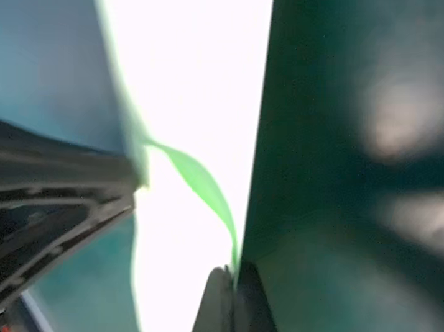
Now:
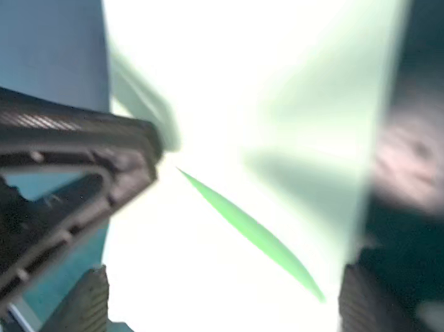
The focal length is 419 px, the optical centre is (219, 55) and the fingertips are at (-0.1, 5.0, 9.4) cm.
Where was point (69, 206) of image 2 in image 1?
[61, 228]
